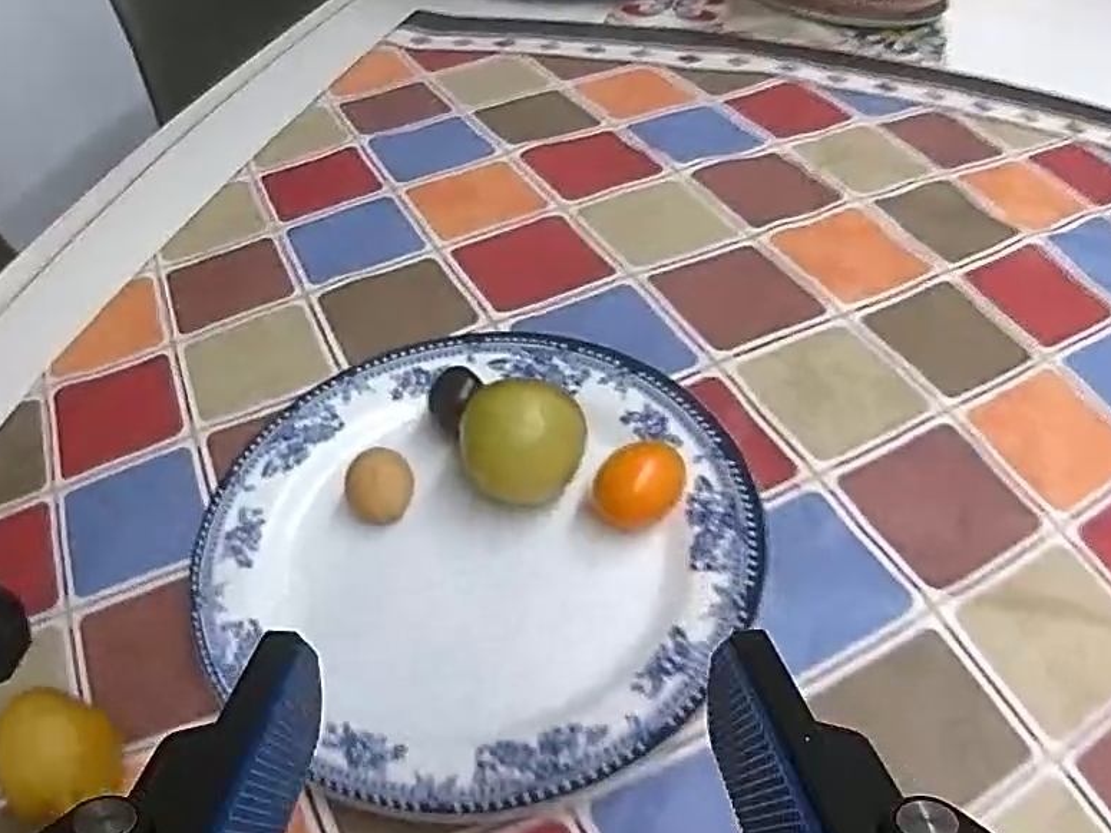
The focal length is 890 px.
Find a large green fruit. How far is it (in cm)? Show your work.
Position in the image: (519, 430)
Endpoints: (459, 442), (585, 442)
Size in pixels = 585 - 459 = 126 px
Real size ≈ 4.7 cm
Depth = focal length * real size / size in pixels = 890 * 4.7 / 126 = 33.2 cm
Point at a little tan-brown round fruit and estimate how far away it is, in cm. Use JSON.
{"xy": [376, 483], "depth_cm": 33.8}
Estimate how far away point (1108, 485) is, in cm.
32.2
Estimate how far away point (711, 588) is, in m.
0.301
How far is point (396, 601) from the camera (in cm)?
32.1
